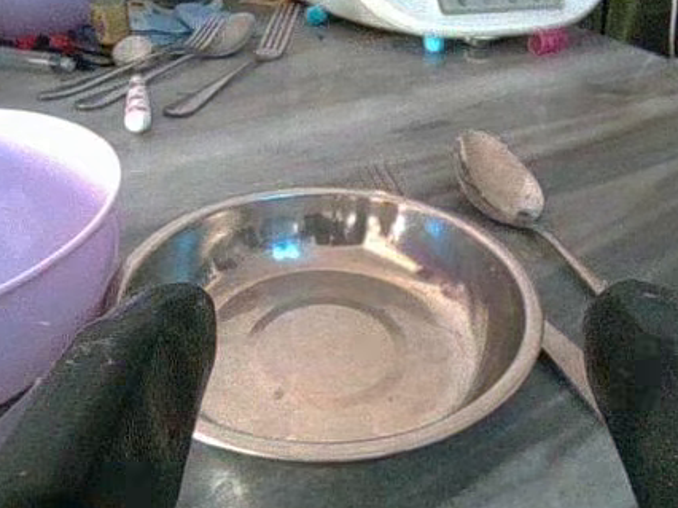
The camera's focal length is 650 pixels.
How much distance lies between point [88, 432] and point [110, 175], point to point? (in cm) A rough figure will do.

Approximately 17 centimeters.

What's the camera's distance to point [425, 51]? (in cm) A rough figure will do.

Approximately 54 centimeters.

Is point [280, 322] or point [88, 432] the nearer one?

Point [88, 432].

What is the depth value of point [175, 250]? (in cm) A rough figure will do.

Approximately 24 centimeters.

Work out whether point [110, 175] or point [15, 91] is the more distant one.

Point [15, 91].

How far is point [411, 443] from where the picture was taken? (in cm) A rough figure will do.

Approximately 16 centimeters.

